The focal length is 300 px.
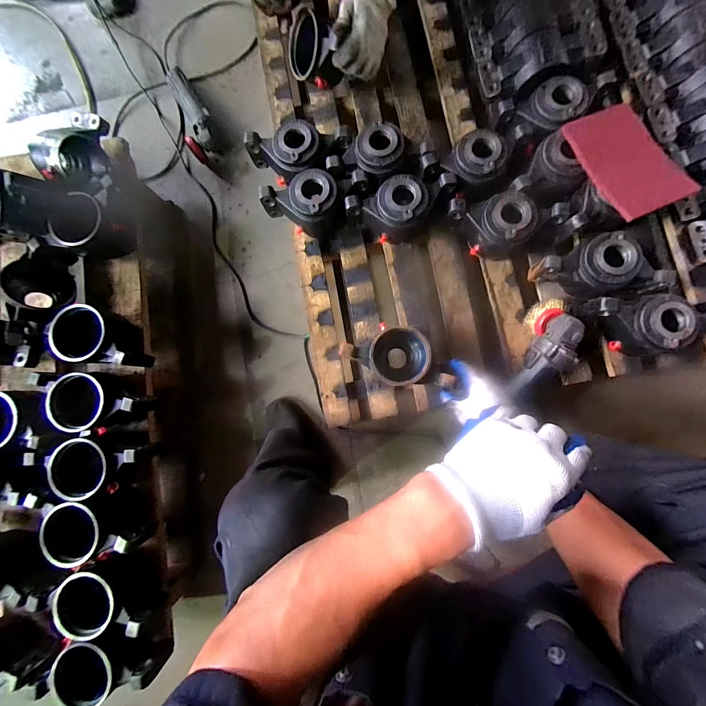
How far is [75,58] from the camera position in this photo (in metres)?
0.949

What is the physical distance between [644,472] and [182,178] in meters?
1.200

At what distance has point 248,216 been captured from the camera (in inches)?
33.14

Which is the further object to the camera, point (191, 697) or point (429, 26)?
point (429, 26)

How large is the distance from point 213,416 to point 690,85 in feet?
4.189

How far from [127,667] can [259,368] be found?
23.62 inches

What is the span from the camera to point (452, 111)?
0.721 metres

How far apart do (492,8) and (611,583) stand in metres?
1.046

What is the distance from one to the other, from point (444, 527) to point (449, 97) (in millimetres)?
915

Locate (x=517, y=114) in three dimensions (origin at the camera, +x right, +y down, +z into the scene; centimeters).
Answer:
(34.6, -50.2, 63.2)

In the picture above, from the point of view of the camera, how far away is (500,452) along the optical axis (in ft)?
0.871

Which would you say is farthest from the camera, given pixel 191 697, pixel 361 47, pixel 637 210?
pixel 361 47

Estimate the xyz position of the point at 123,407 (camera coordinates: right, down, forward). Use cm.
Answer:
(-44.2, 10.4, 57.8)

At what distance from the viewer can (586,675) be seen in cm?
19.4

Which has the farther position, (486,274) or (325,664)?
(486,274)

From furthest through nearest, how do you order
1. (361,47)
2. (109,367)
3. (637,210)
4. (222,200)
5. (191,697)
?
(222,200), (109,367), (361,47), (637,210), (191,697)

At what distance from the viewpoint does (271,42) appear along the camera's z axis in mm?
767

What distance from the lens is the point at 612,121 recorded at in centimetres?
59.0

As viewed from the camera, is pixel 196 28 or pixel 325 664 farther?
pixel 196 28

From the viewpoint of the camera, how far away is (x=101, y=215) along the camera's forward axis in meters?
0.657

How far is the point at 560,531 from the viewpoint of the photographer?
0.369 metres

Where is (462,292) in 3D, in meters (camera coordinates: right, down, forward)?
(0.243, -0.135, 0.668)

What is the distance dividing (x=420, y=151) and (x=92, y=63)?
111.3cm
